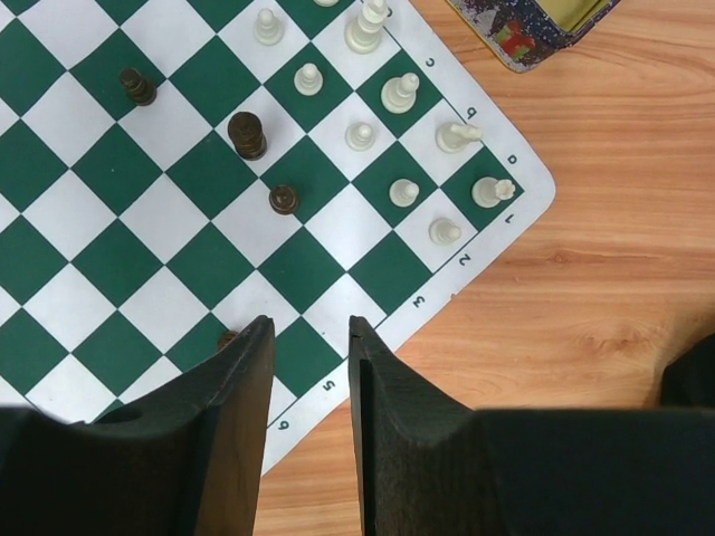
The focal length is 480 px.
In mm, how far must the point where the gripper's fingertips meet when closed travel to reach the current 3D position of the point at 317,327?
138

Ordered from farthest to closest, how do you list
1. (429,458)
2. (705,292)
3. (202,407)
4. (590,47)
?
(705,292) > (590,47) > (202,407) > (429,458)

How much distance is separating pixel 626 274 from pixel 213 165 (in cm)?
26.2

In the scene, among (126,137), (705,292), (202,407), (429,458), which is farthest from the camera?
(705,292)

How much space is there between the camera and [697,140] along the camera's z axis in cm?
31.1

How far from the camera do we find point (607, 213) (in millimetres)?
306

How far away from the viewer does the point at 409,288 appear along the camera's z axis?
0.291m

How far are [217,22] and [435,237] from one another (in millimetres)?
173

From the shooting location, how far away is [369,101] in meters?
0.278

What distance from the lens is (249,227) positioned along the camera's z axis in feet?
0.899

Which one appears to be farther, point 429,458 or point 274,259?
point 274,259

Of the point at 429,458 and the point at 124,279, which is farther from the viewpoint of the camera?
the point at 124,279

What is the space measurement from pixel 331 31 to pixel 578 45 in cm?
14.9

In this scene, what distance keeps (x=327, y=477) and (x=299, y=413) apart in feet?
0.148

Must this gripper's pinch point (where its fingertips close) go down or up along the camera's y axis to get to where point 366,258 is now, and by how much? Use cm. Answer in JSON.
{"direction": "up", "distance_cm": 2.4}

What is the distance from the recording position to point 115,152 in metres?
0.260

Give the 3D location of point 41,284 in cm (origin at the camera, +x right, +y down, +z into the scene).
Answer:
(-17.9, 0.9, 26.0)

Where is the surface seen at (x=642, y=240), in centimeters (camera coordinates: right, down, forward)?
(17.9, -1.7, 31.1)

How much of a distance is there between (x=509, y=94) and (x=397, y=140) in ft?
0.242

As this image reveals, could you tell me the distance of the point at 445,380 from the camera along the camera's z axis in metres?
0.301

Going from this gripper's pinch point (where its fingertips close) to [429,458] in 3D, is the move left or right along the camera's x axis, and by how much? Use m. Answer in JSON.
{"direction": "right", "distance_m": 0.022}

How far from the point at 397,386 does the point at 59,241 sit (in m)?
0.246

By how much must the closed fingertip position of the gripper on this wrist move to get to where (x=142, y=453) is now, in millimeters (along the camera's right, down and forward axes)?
(-6, 0, -102)

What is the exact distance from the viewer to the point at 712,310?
32.3 cm

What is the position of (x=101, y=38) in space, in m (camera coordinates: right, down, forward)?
(-0.141, -0.126, 0.253)

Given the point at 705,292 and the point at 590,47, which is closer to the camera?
the point at 590,47

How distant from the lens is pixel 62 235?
0.851ft
